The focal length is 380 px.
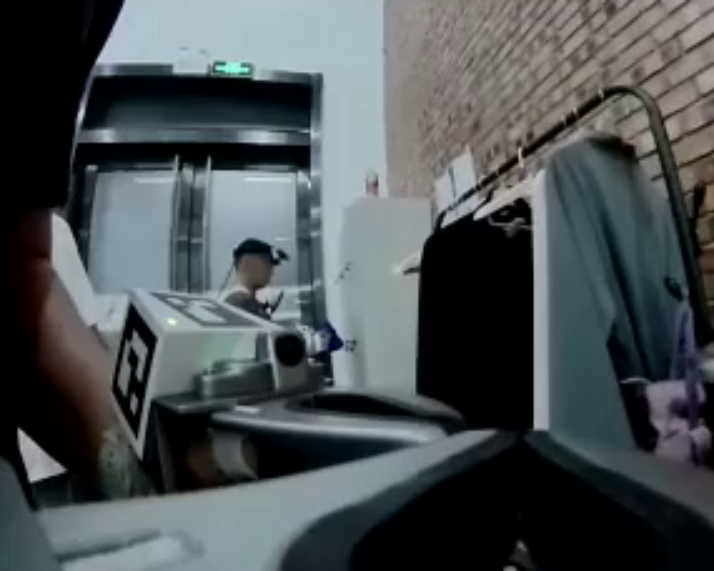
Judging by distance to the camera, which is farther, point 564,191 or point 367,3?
point 367,3

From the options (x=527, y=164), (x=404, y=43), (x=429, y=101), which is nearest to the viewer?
(x=527, y=164)

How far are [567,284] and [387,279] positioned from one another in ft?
5.49

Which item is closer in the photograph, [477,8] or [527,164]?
[527,164]

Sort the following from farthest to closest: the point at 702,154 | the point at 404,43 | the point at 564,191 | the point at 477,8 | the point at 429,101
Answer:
the point at 404,43 > the point at 429,101 > the point at 477,8 > the point at 702,154 > the point at 564,191

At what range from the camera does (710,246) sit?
1.718 ft

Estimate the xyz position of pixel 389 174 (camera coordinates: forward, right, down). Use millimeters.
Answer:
(2995, 226, -879)

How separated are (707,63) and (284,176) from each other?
119.83 inches

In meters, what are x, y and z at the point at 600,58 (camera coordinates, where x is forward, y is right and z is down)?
(0.767, 0.608, -0.628)

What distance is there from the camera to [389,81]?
299.6cm

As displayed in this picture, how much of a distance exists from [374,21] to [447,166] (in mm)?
2398

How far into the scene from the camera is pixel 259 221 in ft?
10.29

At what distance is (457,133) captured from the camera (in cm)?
172.1

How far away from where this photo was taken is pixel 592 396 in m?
0.36

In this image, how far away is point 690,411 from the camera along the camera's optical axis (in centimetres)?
37.6

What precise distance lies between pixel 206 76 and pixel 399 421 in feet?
11.80

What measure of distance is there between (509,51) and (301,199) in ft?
7.21

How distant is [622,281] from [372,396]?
0.47 metres

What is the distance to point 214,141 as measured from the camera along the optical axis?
3017mm

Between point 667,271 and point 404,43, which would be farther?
point 404,43

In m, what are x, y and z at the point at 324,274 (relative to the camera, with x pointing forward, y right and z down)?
(2.994, -0.244, -0.083)

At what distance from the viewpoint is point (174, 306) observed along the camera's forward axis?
21.9cm

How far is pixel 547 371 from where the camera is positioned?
44.4 cm
